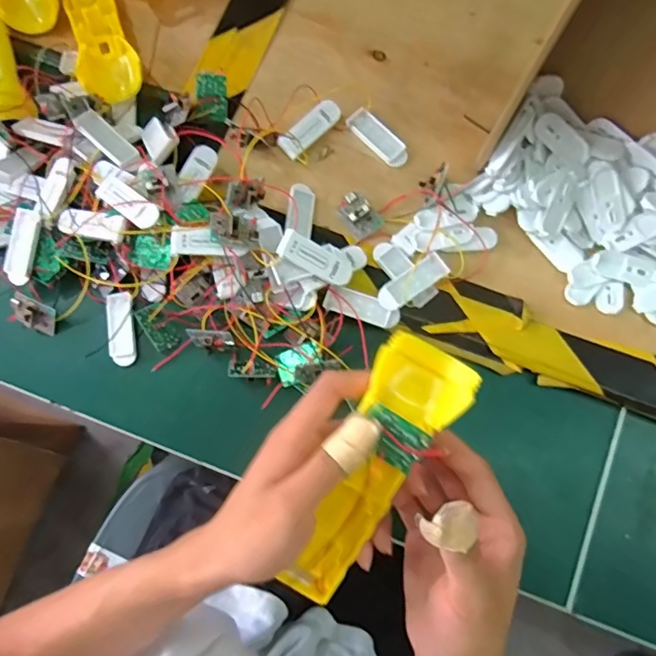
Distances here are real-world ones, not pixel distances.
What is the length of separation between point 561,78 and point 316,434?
1.041ft

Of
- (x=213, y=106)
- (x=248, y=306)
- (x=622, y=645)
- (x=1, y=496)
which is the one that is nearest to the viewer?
(x=248, y=306)

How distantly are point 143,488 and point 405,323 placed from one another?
0.41 metres

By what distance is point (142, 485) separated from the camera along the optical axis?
0.60 m

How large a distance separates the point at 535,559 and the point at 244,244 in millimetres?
323

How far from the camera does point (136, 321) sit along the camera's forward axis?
0.38 meters

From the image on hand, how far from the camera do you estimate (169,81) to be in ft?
1.42

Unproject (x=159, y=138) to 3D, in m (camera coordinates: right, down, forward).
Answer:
(-0.132, -0.147, 0.387)

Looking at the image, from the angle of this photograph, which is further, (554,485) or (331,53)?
(331,53)

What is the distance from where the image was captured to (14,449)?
0.70m

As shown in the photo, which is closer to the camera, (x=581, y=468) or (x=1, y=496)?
(x=581, y=468)

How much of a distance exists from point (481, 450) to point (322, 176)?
0.26m

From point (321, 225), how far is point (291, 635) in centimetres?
36.9

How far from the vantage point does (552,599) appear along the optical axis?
37.0 cm

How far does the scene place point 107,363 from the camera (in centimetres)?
38.4

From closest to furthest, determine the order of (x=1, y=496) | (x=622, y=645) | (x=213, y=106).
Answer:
(x=213, y=106) → (x=1, y=496) → (x=622, y=645)

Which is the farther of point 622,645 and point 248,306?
point 622,645

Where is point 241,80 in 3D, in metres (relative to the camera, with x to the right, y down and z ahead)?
(-0.075, -0.208, 0.430)

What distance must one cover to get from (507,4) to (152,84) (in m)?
0.32

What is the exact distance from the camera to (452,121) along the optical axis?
439 millimetres

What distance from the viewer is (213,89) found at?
41.2cm

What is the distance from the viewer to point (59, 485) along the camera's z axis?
1010 millimetres

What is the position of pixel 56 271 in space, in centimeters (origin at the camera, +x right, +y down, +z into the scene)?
(-21.5, -4.4, 38.0)
